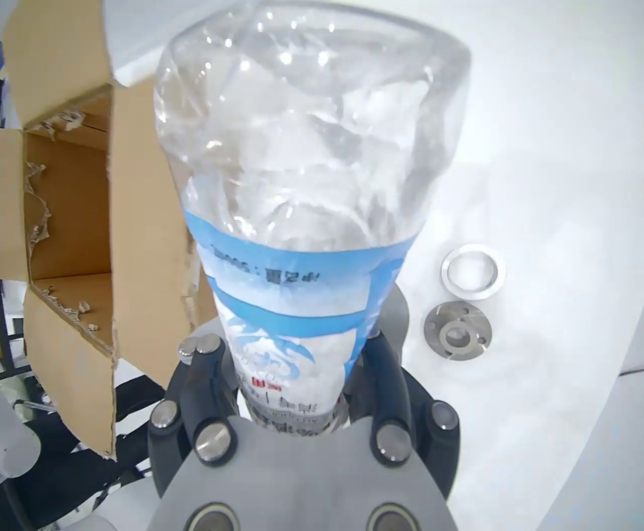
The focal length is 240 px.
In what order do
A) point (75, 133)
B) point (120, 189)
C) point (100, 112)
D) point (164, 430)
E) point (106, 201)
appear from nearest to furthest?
point (164, 430), point (120, 189), point (100, 112), point (75, 133), point (106, 201)

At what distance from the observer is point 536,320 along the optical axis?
20.2 centimetres

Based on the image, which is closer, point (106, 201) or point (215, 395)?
point (215, 395)

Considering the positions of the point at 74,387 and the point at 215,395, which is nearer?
the point at 215,395

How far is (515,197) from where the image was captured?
0.647 feet

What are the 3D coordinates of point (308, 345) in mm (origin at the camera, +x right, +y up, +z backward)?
(-3, -21, -65)

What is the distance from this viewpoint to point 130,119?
15.6 cm

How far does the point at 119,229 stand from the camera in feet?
0.58

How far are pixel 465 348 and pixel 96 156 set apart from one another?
59.6 cm

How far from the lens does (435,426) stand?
66 millimetres

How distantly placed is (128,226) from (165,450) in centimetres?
16.6

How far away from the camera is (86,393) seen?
25.6 centimetres

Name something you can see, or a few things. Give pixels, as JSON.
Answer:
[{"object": "bottle", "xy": [302, 176]}]

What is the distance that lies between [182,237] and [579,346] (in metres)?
0.31

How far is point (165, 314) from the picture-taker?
16.9 cm

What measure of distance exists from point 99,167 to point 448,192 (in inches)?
21.20

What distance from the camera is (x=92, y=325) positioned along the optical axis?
268mm

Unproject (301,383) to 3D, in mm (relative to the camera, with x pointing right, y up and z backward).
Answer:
(-5, -34, -71)
